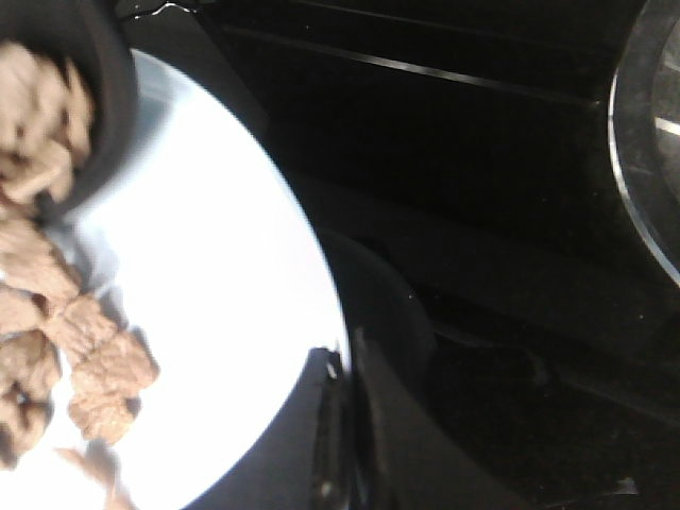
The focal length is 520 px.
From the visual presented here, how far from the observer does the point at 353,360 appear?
0.104 metres

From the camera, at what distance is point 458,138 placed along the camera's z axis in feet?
0.683

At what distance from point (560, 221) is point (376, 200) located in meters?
0.069

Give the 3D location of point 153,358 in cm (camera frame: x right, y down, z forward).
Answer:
(-5.3, 3.4, 15.4)

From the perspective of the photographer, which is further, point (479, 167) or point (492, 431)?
point (479, 167)

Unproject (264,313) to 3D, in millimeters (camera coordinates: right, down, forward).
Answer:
(-19, 19, 138)

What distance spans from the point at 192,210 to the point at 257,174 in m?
0.025

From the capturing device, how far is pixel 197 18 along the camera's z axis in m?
0.254

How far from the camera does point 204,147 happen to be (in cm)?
14.0

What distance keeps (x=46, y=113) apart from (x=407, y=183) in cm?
12.8

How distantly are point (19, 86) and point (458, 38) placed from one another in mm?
165

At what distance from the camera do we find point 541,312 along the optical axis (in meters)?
0.188

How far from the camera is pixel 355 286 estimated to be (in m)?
0.206

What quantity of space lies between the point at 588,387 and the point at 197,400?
5.03 inches

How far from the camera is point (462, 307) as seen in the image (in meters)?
0.195

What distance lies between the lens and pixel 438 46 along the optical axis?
218mm

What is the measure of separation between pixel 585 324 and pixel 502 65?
10.6 cm

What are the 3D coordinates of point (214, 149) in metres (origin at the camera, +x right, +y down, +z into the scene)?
(-0.032, -0.025, 0.139)

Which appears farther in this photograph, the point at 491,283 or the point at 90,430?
the point at 491,283

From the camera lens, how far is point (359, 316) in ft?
0.669

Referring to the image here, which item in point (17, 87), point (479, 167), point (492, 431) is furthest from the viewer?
point (479, 167)

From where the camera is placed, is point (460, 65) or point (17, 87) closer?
point (17, 87)

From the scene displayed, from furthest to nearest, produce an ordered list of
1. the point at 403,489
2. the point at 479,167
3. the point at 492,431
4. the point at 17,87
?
1. the point at 479,167
2. the point at 492,431
3. the point at 17,87
4. the point at 403,489
